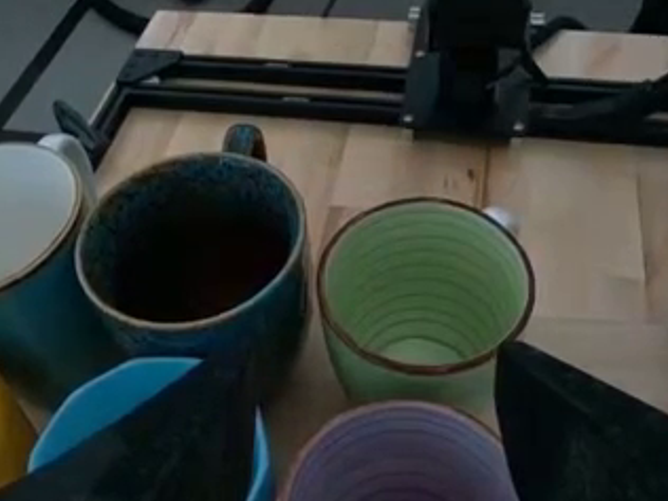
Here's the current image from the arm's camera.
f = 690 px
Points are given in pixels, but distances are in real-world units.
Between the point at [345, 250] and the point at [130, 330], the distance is 9.7cm.
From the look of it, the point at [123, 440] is 7.2cm from the camera.
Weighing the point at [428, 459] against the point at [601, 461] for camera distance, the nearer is the point at [601, 461].
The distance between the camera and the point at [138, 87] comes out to 76.5cm.
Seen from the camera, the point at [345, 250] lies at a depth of 30.1cm.
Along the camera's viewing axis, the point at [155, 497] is 6.0cm out.
